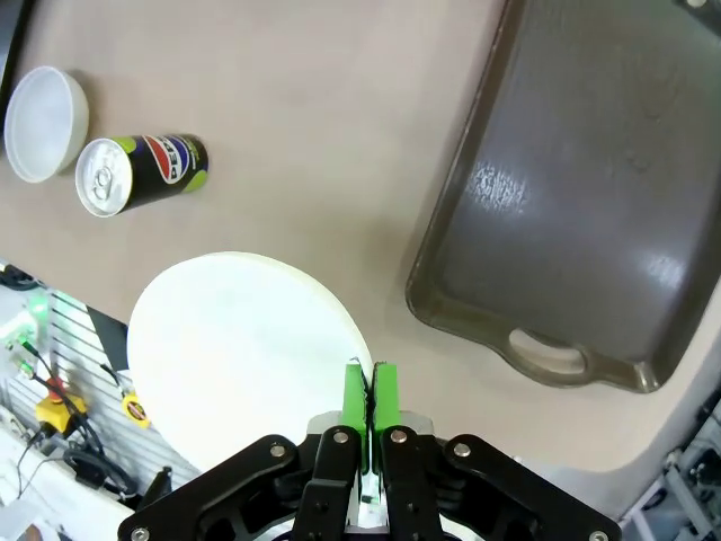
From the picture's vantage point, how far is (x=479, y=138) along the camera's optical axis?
290mm

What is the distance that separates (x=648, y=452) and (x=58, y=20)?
229.1 cm

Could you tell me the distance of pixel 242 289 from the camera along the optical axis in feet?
0.467

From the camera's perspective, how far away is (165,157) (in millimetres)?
250

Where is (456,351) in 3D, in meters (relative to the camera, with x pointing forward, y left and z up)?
(0.354, -0.085, -0.063)

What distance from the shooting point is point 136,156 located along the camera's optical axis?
0.221 meters

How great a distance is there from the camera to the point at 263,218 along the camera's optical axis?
1.088 ft

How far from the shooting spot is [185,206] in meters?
0.335

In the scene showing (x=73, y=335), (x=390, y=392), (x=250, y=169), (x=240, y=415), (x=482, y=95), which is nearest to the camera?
(x=390, y=392)

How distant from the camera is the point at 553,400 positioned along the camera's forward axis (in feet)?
1.187

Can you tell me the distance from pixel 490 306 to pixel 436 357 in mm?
68

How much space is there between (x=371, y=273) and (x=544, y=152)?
173mm

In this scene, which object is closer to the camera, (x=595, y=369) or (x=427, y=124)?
(x=427, y=124)

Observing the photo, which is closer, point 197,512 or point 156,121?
point 197,512

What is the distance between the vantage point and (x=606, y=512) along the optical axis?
5.173 feet

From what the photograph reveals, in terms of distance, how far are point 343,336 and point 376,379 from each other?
19mm

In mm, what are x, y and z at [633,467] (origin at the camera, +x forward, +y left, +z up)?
(1474, -1280, -881)
